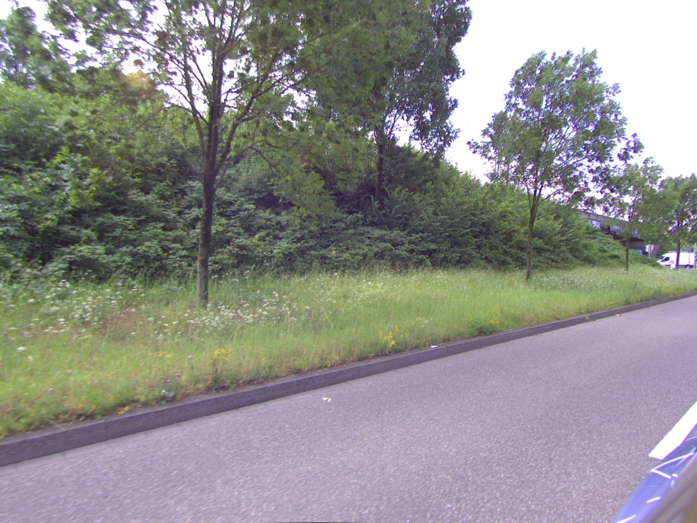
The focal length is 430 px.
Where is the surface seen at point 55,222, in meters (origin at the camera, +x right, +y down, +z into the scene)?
(-7.43, -0.94, 10.45)

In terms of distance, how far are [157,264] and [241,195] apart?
5.78 meters

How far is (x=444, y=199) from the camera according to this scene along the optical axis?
22.1m

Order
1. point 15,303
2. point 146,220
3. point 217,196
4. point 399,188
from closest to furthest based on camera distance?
point 15,303 → point 146,220 → point 217,196 → point 399,188

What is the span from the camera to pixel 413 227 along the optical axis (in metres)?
19.0

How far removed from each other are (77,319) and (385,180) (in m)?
16.1

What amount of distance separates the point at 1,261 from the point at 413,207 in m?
15.3

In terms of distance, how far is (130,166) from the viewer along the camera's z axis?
13.5 metres

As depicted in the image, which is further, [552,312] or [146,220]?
[146,220]

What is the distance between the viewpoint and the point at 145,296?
333 inches

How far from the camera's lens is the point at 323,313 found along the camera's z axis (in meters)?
8.89

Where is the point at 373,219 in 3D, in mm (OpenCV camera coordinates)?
(1066, -1764, 19098)

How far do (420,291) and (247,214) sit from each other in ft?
20.8

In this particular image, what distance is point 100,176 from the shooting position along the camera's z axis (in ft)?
38.1

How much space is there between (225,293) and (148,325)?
8.18 feet

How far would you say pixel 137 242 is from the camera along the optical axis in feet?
33.4

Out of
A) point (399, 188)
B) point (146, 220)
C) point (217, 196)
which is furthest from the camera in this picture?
point (399, 188)

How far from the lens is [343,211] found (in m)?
19.3

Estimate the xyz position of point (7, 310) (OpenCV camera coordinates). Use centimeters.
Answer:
(-541, 75, 649)

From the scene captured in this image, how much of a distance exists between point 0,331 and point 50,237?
4471 millimetres

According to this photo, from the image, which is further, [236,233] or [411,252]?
[411,252]

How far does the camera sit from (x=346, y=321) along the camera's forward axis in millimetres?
8247

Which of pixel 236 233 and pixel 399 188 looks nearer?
pixel 236 233
